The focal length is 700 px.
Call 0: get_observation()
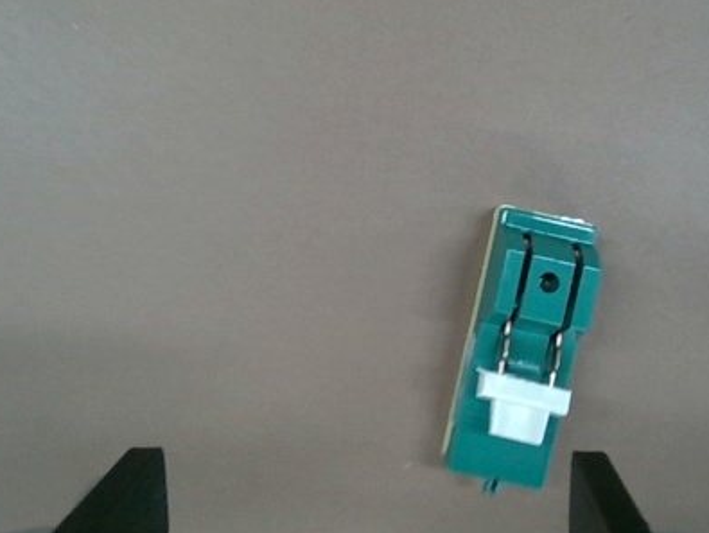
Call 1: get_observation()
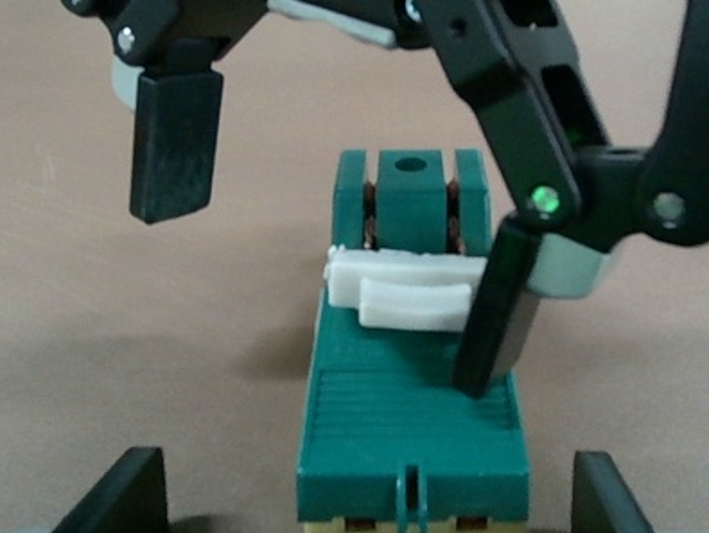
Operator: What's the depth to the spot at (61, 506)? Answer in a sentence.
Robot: In camera coordinates, the spot at (61, 506) has a depth of 161 mm.
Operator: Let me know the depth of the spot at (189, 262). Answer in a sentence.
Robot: Looking through the camera, the spot at (189, 262) is about 241 mm away.
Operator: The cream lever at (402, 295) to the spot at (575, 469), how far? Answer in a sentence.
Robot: The estimated distance from the spot at (575, 469) to the cream lever at (402, 295) is 52 mm.
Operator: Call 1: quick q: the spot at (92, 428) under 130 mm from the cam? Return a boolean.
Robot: False
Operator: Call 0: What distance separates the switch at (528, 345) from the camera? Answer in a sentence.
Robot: The switch at (528, 345) lies at roughly 295 mm from the camera.
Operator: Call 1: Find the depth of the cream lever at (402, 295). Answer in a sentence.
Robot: The range from the camera to the cream lever at (402, 295) is 145 mm.
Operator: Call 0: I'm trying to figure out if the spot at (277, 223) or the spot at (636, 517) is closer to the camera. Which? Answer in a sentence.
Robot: Of the spot at (277, 223) and the spot at (636, 517), the one in front from the camera's view is the spot at (636, 517).
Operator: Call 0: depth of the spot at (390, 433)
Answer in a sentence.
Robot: The spot at (390, 433) has a depth from the camera of 335 mm.
